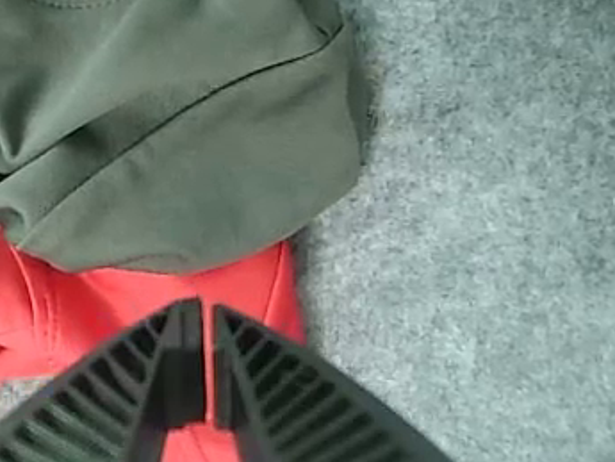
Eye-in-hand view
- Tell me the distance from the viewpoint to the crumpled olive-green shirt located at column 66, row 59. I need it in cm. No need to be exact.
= 22
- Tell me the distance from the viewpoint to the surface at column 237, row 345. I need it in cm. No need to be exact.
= 12
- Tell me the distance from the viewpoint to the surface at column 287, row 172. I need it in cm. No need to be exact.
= 24
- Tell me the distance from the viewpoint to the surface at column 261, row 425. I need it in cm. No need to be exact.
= 10
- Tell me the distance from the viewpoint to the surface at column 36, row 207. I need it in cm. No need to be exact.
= 21
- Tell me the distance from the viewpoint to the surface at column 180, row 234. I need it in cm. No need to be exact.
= 23
